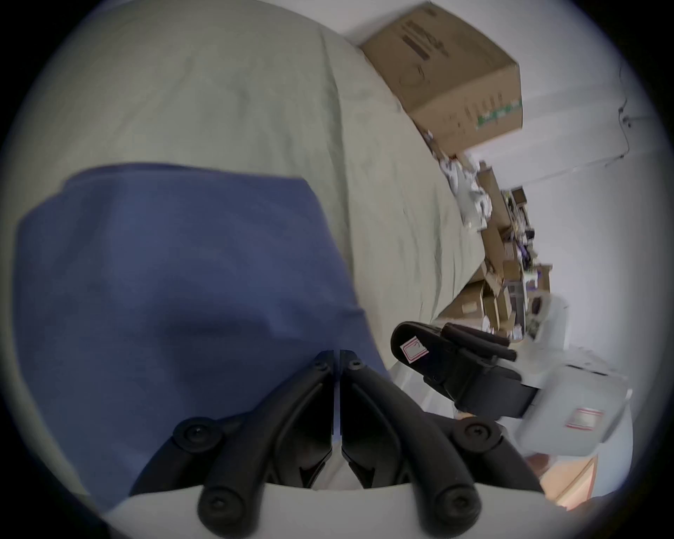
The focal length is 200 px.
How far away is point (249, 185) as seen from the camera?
0.131 m

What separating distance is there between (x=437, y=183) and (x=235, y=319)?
0.580 m

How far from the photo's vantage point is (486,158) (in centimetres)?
184.8

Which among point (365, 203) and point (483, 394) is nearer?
point (483, 394)

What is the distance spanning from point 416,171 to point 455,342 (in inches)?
15.01

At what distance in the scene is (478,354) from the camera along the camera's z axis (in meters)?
0.107

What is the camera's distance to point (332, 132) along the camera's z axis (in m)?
0.211

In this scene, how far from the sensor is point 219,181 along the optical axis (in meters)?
0.115

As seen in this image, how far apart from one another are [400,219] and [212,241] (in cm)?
24.1

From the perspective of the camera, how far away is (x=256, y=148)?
0.140 meters

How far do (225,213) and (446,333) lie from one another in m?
0.182

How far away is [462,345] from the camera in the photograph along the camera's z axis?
0.121 metres

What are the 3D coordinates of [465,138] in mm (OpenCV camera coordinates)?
(614, -635, 687)

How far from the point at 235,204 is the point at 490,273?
59.16 inches

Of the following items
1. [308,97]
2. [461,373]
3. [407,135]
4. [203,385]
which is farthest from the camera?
[407,135]

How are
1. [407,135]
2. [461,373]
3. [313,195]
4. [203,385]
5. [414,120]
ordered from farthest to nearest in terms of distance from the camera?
[414,120]
[407,135]
[313,195]
[461,373]
[203,385]

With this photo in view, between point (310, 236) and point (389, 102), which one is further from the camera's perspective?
point (389, 102)

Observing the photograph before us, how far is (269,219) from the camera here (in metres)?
0.137

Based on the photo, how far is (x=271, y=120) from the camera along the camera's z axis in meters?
0.154

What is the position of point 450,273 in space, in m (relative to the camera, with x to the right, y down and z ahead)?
(0.238, 0.006, 0.378)

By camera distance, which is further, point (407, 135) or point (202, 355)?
point (407, 135)

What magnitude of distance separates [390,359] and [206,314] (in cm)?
17.6

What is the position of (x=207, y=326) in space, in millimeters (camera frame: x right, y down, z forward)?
(-74, 32, 96)
